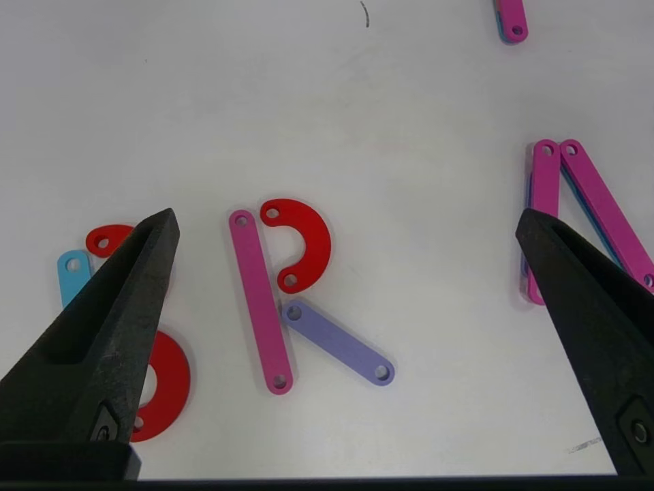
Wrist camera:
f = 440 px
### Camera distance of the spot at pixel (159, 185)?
321 mm

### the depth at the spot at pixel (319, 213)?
326 mm

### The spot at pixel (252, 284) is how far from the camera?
303 mm

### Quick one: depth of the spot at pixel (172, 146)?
330 mm

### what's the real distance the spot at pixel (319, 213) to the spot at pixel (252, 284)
72 mm

